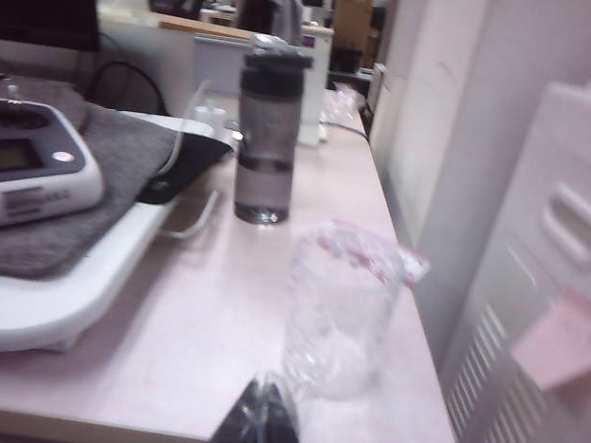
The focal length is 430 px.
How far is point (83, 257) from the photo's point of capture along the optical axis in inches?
12.49

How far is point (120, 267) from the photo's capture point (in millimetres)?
318

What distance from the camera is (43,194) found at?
0.323 meters

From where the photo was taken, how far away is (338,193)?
2.070 feet

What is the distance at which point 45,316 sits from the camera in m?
0.263

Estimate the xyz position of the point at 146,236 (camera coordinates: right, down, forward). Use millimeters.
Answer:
(-125, 13, 365)

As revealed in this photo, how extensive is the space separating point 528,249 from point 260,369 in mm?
283

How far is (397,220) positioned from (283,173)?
0.860ft

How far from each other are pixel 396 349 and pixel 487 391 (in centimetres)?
17.7

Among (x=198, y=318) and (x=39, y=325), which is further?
(x=198, y=318)

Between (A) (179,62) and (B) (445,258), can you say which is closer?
(B) (445,258)

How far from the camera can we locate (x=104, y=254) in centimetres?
32.4

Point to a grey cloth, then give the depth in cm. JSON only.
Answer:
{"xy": [124, 145], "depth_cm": 47.1}

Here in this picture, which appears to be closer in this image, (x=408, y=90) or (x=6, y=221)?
(x=6, y=221)

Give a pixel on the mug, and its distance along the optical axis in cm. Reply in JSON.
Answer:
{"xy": [335, 314], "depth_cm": 27.9}

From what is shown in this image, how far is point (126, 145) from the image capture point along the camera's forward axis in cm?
47.1

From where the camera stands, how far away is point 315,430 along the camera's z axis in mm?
285

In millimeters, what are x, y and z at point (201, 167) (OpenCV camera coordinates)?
(-107, -62, 494)

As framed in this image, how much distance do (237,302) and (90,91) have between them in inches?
20.51
